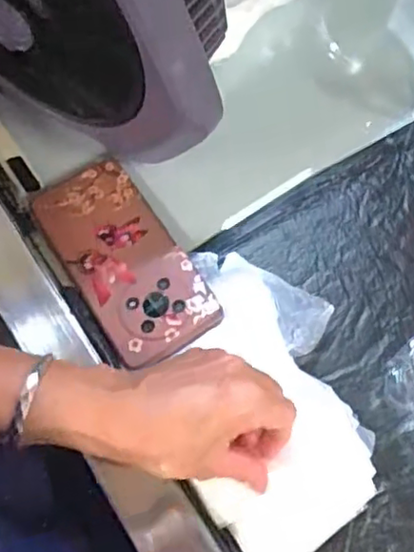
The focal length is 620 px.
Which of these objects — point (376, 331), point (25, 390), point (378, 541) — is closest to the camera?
point (25, 390)

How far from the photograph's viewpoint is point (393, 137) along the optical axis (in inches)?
20.28

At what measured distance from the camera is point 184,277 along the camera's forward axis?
45.8cm

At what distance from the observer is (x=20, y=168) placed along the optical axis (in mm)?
519

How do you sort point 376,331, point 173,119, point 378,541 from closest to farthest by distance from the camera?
point 378,541 < point 376,331 < point 173,119

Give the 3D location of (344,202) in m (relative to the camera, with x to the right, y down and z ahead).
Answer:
(0.112, -0.060, 0.494)

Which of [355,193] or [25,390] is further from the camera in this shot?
[355,193]

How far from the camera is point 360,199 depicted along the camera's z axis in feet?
1.62

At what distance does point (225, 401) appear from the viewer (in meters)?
0.36

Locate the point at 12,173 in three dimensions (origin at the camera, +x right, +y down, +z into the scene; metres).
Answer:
(-0.154, -0.083, 0.512)

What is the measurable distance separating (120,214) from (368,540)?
0.29m

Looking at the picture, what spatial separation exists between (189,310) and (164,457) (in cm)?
11.8

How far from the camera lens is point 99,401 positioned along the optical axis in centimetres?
35.3

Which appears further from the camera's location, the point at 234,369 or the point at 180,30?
the point at 180,30

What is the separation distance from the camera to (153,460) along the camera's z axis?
357mm

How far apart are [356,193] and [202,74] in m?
0.16

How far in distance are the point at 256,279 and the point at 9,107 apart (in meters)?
0.26

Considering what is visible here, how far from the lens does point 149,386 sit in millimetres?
362

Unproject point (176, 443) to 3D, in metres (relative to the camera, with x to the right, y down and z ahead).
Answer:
(-0.016, 0.091, 0.355)

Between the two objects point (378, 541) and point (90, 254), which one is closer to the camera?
point (378, 541)

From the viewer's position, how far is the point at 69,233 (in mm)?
485

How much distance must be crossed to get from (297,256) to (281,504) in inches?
7.74

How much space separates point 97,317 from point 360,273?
19.8cm
